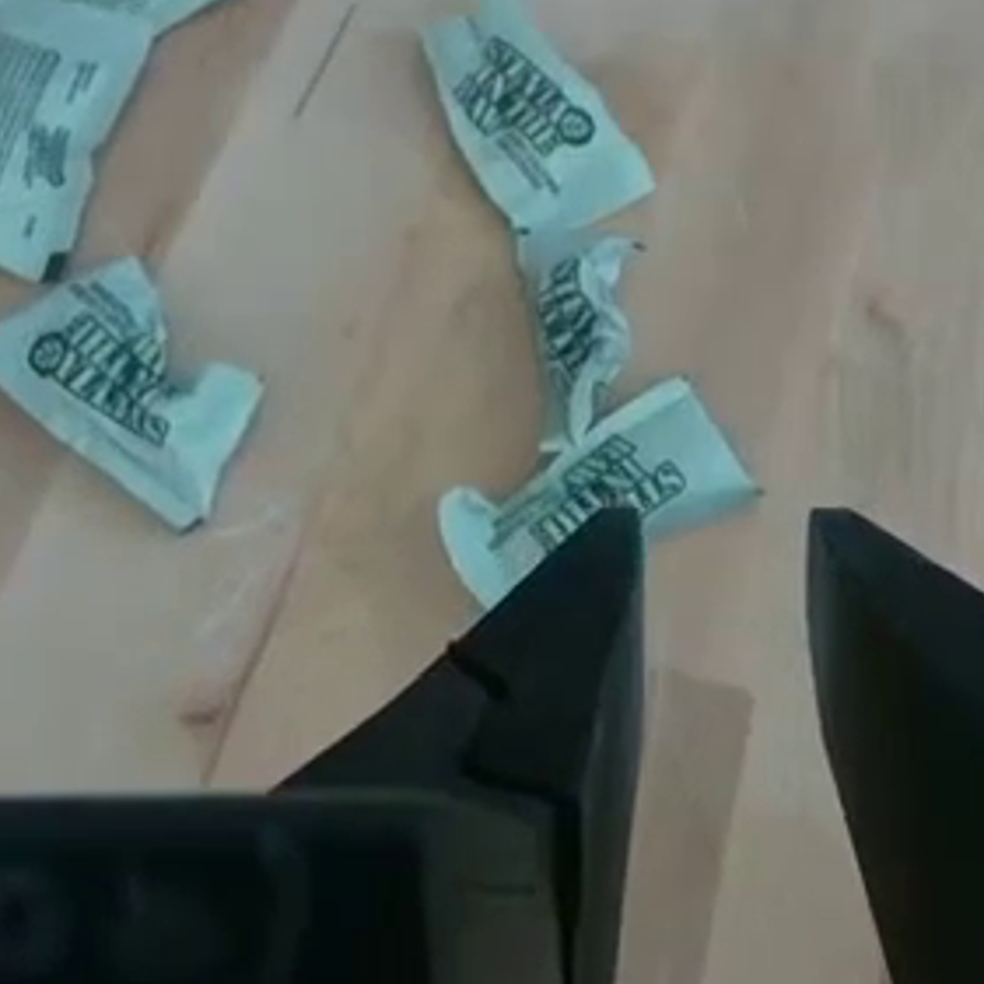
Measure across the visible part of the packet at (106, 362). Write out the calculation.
Actual size ~ 4.6 cm
Edges: (43, 299), (219, 475)
Apparent size = sqrt((219 - 43)**2 + (475 - 299)**2) = 249 px
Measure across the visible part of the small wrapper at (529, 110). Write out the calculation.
Actual size ~ 3.1 cm
Edges: (464, 155), (580, 76)
Apparent size = sqrt((580 - 464)**2 + (155 - 76)**2) = 140 px
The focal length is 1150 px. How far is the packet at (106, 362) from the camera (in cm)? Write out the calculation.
Distance = focal length * actual size / apparent size = 1150 * 4.6 / 249 = 21.2 cm
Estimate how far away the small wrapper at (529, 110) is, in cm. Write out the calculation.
Distance = focal length * actual size / apparent size = 1150 * 3.1 / 140 = 25.5 cm
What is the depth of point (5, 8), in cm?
23.2
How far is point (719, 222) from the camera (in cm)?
25.2
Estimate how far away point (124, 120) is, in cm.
23.4
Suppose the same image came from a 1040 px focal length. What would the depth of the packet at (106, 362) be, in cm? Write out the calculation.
Distance = focal length * actual size / apparent size = 1040 * 4.6 / 249 = 19.2 cm
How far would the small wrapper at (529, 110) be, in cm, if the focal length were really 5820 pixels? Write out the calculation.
Distance = focal length * actual size / apparent size = 5820 * 3.1 / 140 = 128.9 cm
